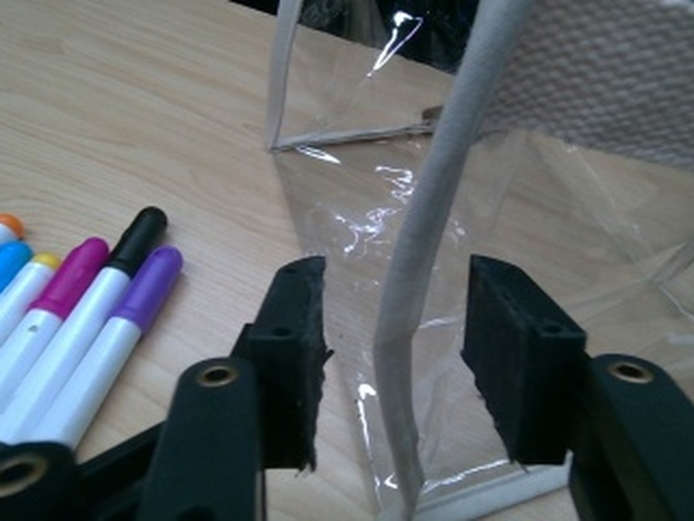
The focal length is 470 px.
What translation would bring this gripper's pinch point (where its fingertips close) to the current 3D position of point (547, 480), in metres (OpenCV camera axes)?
(0.068, 0.081, 0.072)

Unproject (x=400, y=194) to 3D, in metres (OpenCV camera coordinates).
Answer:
(0.034, -0.042, 0.299)

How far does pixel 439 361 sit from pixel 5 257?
0.664 feet

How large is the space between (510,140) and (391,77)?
0.399 ft

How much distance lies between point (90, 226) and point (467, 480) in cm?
22.2

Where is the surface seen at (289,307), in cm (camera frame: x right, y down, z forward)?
(-1.0, 0.8, 8.2)

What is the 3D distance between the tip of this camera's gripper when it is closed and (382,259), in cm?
14.4

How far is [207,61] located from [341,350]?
29.2 centimetres

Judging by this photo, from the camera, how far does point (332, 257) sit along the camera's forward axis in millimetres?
255

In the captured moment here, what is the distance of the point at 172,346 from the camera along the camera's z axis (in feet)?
0.69

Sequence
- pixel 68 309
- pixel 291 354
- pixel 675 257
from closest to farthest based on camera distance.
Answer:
pixel 291 354 < pixel 68 309 < pixel 675 257

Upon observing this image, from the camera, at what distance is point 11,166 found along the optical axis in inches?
10.97

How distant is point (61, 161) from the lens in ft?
0.94

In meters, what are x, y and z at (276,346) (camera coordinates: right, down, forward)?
(-0.011, 0.013, 0.073)

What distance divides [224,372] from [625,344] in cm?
22.9

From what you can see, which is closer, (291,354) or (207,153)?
(291,354)

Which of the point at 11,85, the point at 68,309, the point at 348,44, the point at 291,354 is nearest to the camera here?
the point at 291,354

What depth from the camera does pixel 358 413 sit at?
196 millimetres

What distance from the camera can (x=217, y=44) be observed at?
0.41m

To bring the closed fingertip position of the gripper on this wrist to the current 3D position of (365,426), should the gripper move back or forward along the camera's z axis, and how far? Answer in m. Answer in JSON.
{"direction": "forward", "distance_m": 0.081}

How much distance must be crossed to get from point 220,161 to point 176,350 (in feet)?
0.46

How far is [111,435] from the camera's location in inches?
7.11

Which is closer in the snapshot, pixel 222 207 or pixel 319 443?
pixel 319 443

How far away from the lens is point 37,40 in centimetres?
38.5

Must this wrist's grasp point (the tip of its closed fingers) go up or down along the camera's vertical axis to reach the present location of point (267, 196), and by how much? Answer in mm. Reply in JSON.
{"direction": "up", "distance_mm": 45}

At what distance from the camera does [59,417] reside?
0.17 metres

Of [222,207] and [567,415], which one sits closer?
[567,415]
